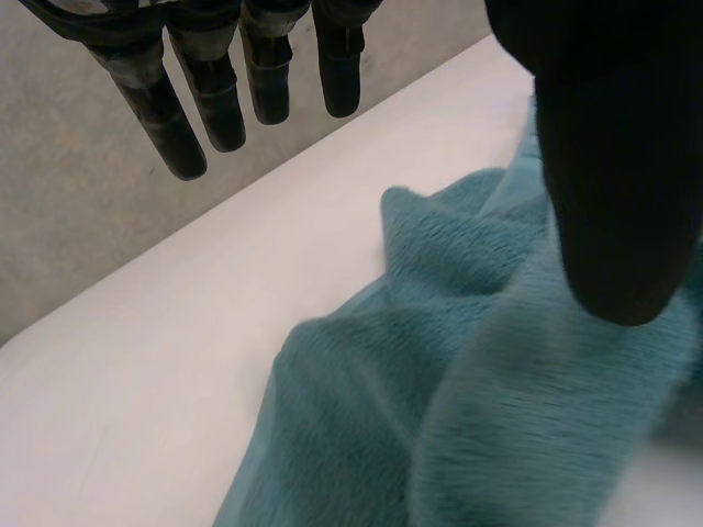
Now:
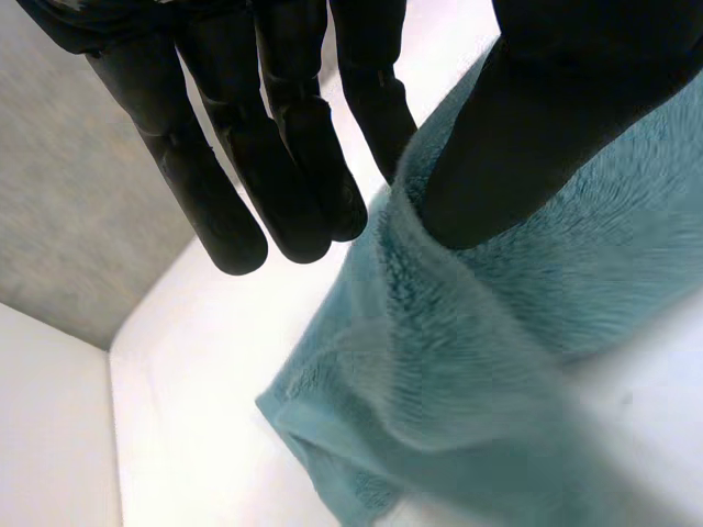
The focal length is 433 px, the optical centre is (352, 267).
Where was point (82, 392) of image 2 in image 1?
out of view
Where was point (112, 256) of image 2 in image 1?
[26, 270]
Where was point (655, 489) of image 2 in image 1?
out of view
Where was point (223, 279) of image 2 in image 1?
[109, 320]
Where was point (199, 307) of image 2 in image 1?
[78, 340]
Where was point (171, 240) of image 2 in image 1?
[89, 269]
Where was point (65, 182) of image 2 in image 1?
[1, 195]
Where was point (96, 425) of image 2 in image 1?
out of view
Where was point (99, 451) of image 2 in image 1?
out of view
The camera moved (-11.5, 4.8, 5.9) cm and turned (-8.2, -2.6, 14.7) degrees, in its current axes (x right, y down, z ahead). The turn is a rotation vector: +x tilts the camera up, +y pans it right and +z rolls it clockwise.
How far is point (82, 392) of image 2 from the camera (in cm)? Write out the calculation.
Match in image 1: out of view, so can't triangulate
Depth by eye ≈ 50.1 cm
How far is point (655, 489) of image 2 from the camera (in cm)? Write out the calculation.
Match in image 1: out of view, so can't triangulate
Depth by eye ≈ 16.0 cm
